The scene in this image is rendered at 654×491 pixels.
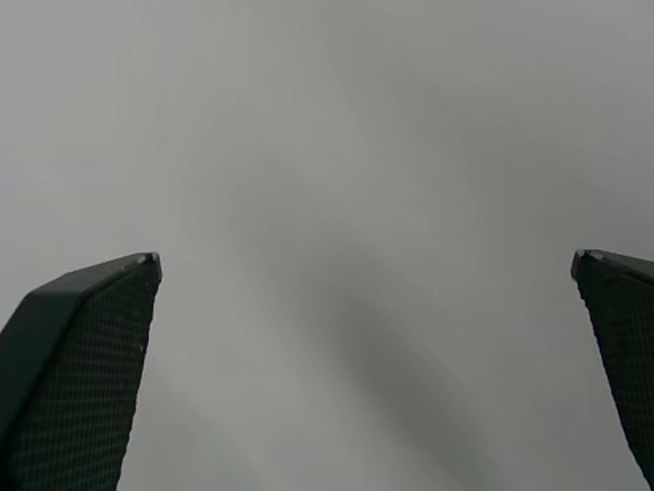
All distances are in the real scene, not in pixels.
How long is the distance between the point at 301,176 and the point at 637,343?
0.367 ft

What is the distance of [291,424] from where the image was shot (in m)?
0.161

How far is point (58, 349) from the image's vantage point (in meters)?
0.066

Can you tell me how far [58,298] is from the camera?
0.242 feet

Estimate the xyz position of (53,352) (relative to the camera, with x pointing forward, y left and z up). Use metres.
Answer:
(0.065, 0.028, -0.011)

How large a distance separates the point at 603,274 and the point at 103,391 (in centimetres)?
7.2

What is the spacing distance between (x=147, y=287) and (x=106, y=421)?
2.5 cm

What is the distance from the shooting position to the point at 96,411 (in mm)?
75

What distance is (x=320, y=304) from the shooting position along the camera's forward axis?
0.168 meters

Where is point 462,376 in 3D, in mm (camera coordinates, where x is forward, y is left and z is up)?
(152, -32, -31)

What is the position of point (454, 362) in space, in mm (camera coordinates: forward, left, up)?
(154, -31, -28)

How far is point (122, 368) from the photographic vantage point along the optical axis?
0.279 feet

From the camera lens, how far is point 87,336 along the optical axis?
73mm

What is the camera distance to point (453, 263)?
16.1 cm

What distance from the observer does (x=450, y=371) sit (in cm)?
15.3

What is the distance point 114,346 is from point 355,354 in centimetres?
8.9

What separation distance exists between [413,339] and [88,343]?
10.0cm
